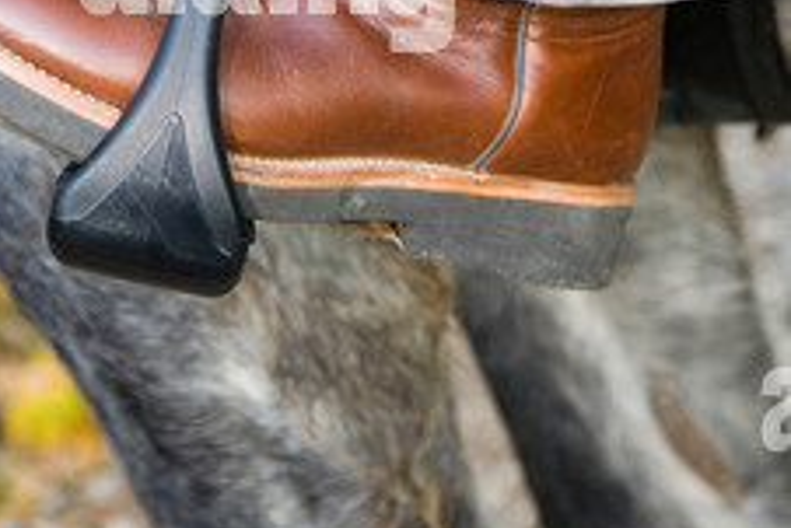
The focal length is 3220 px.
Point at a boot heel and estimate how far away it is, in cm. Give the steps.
Location: (519, 239)
Edge pixels: (397, 225), (617, 250)
Size in pixels = √((617 - 397)² + (250 - 225)²) = 221 px
Actual size ≈ 7.9 cm
Distance from the camera = focal length · actual size / size in pixels = 3220 · 7.9 / 221 = 115.1 cm
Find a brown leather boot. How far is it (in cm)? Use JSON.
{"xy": [309, 85], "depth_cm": 111.9}
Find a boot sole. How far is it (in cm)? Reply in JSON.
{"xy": [264, 190], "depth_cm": 112.9}
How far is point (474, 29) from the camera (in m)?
1.12
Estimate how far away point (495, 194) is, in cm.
114.0
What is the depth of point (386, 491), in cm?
133.2
